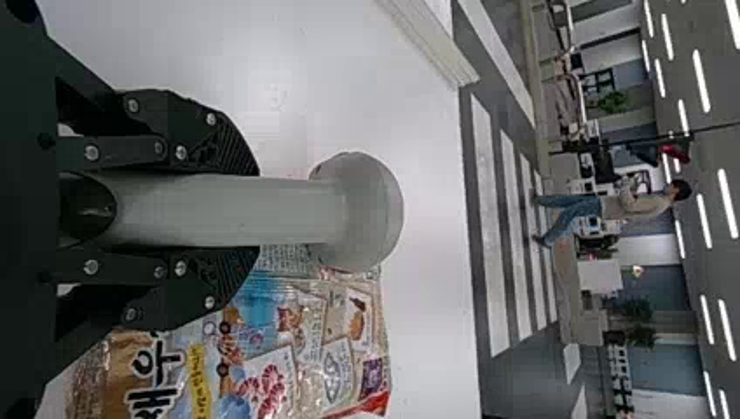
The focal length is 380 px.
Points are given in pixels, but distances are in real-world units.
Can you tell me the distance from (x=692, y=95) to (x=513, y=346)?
7.76 meters

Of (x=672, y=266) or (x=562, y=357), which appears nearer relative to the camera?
(x=562, y=357)

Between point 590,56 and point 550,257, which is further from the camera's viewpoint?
point 590,56

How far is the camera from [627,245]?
42.838 ft

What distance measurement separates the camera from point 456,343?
0.53 metres

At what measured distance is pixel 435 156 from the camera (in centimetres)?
56.4

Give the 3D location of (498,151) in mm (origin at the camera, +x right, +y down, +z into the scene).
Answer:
(1272, -592, 3942)

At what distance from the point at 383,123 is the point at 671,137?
6.59m

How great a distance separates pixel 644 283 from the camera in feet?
41.23

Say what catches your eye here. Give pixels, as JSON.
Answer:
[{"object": "snack bag", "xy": [288, 341]}]

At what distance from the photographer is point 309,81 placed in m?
0.35

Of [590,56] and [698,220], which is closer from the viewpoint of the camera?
[698,220]

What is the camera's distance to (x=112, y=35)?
0.696ft

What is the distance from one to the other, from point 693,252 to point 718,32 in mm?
6865

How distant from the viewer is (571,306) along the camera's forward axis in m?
6.13

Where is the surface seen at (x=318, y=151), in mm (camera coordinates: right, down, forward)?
(-52, -52, 346)

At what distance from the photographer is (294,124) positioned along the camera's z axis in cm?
32.4

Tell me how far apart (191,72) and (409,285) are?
1.018 feet
